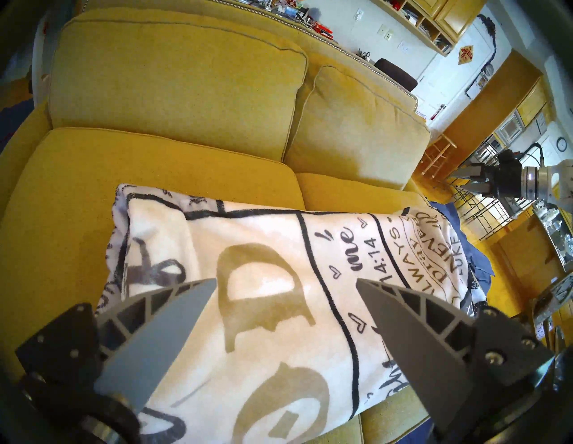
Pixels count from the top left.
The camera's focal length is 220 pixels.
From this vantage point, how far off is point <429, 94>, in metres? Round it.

2.50 m.

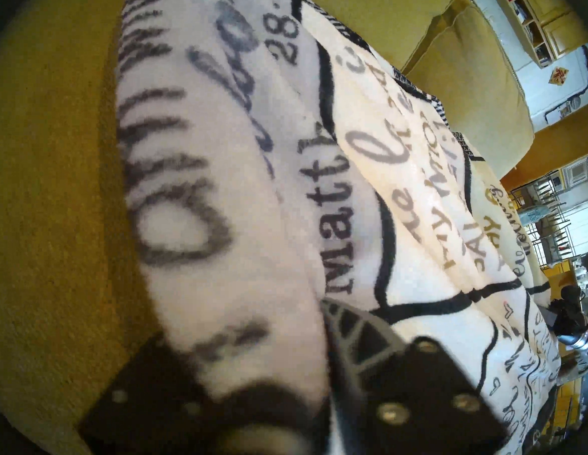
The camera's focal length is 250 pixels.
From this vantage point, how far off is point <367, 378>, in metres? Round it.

0.06 m.

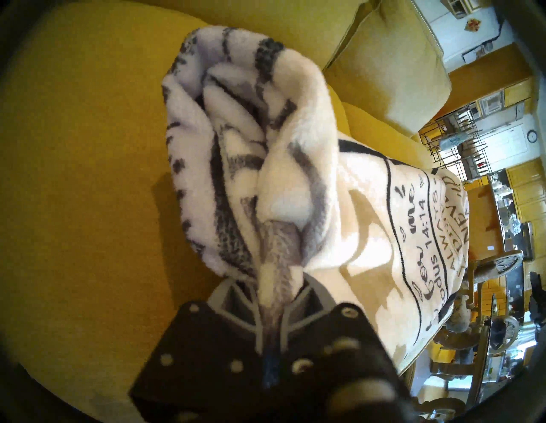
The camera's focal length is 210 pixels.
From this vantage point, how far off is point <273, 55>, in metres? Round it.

0.08 m.

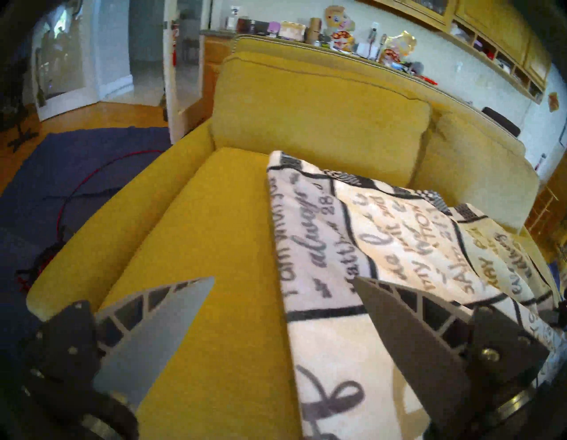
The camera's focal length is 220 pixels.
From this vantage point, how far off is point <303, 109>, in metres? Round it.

0.57 m.

